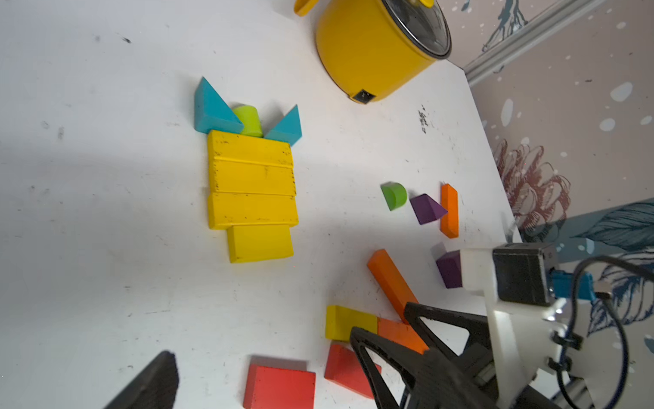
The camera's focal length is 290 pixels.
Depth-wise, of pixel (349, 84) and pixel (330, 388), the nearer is pixel (330, 388).
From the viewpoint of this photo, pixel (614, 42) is 0.661 m away.
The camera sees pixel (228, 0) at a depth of 0.354 m.
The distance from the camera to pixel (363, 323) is 0.317 m.
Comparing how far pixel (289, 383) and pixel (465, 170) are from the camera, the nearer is pixel (289, 383).
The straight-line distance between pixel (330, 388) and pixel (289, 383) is 0.057 m.
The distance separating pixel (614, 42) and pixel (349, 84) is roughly 0.624 m.
